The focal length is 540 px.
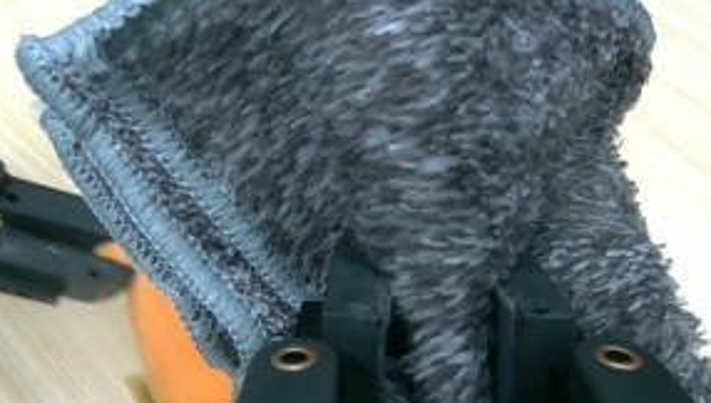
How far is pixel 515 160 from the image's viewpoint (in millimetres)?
88

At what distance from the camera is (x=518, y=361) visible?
0.073 m

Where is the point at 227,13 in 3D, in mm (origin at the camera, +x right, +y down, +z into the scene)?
(-21, -31, 92)

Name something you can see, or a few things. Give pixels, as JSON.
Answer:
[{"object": "orange ball", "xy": [177, 361]}]

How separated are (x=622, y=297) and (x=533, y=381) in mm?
32

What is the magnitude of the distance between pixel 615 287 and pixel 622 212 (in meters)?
0.018

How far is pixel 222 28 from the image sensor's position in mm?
93

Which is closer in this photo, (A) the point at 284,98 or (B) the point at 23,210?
(A) the point at 284,98

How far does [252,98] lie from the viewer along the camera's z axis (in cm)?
9.3

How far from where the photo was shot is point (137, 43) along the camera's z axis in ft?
0.301

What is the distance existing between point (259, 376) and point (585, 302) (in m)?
0.060

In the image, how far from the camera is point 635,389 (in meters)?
0.060

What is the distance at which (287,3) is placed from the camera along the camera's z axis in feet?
0.298

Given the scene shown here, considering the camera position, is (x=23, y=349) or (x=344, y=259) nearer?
(x=344, y=259)

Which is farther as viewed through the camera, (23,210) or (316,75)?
(23,210)

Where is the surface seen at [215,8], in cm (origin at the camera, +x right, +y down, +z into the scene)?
(-2.3, -3.2, 9.2)

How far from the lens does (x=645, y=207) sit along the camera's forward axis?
0.883ft
